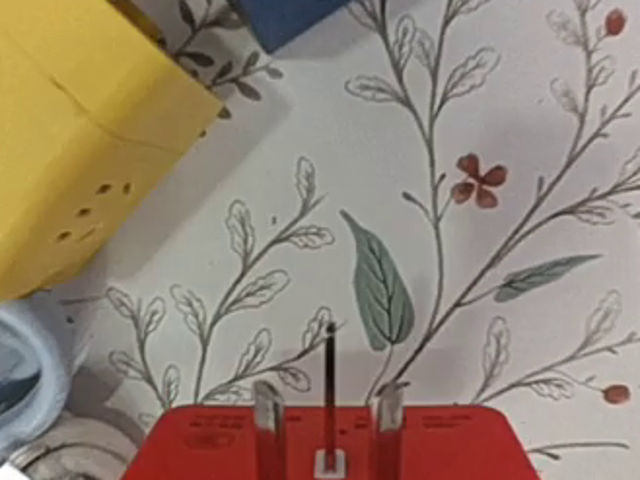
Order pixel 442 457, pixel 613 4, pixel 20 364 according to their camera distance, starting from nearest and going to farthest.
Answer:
pixel 442 457 < pixel 20 364 < pixel 613 4

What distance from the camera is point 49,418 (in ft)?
0.461

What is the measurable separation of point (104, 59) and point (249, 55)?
0.062m

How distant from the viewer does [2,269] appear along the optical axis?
0.351 feet

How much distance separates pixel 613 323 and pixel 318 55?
0.336ft

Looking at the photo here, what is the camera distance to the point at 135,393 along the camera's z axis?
165 millimetres

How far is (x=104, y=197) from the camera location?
0.419ft

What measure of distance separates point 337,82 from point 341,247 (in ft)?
0.133

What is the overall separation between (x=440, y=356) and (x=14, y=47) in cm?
12.0

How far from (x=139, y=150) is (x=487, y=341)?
9.6 cm

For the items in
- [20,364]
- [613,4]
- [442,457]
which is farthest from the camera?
[613,4]

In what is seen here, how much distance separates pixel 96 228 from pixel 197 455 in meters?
0.066

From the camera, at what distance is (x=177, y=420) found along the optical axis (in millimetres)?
105

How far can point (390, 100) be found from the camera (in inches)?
6.28

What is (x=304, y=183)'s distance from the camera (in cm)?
16.1

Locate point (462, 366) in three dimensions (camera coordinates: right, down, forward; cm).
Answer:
(3.6, 3.2, 16.3)

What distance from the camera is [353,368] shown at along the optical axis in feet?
0.538

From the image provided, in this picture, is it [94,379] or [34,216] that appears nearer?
[34,216]

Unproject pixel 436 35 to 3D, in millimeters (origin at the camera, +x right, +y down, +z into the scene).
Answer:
(29, -51, 158)

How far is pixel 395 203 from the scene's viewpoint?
161 mm

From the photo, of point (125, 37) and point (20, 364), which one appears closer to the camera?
point (125, 37)

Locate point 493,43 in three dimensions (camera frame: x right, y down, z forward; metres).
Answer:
(0.043, -0.049, 0.158)
